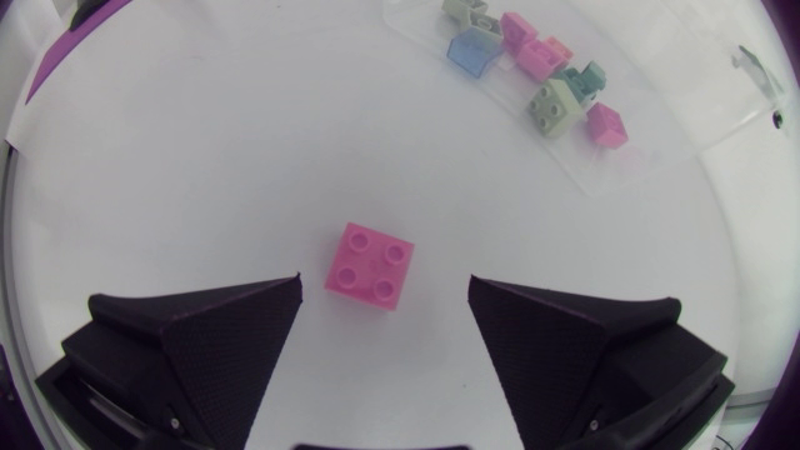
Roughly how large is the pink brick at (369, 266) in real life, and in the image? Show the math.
Real size ≈ 3.0 cm
Edge pixels: (359, 298), (381, 232)
Size in the image = √((381 - 359)² + (298 - 232)²) = 70 px
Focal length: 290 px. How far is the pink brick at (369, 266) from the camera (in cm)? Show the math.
Depth = focal length · real size / size in the image = 290 · 3.0 / 70 = 12.4 cm
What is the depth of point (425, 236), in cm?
14.6
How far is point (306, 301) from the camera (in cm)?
12.7
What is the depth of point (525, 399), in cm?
6.1
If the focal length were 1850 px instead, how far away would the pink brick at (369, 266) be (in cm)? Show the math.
Depth = focal length · real size / size in the image = 1850 · 3.0 / 70 = 79.3 cm
